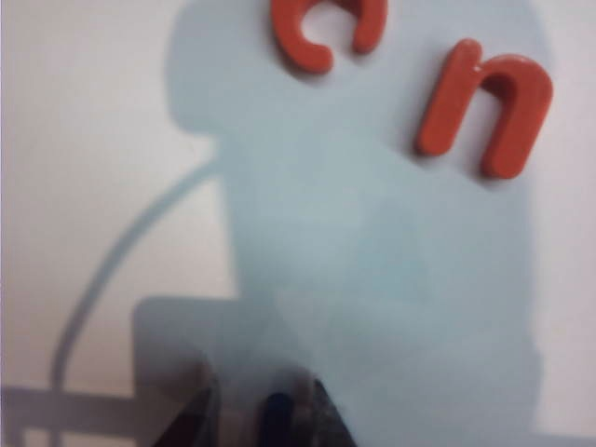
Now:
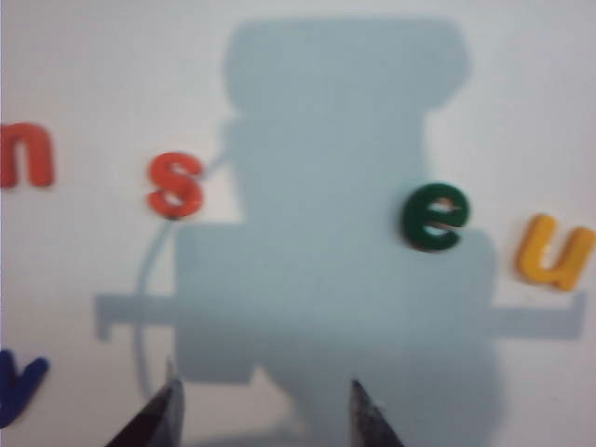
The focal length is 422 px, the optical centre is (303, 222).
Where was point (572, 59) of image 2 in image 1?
out of view
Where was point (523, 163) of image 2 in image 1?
out of view
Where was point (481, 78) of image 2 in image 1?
out of view
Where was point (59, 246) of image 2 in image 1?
[458, 280]
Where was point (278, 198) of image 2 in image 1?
out of view
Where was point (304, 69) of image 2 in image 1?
out of view
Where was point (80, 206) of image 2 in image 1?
[531, 233]
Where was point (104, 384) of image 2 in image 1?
out of view
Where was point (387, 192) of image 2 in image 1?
out of view
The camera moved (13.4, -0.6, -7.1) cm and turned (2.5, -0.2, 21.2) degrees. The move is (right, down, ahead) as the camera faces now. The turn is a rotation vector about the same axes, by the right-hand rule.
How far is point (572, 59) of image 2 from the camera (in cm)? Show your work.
Same point in image 1: out of view, so can't triangulate
Estimated depth ~ 14.5 cm
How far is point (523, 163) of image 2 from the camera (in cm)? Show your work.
Same point in image 1: out of view, so can't triangulate
Estimated depth ~ 15.2 cm
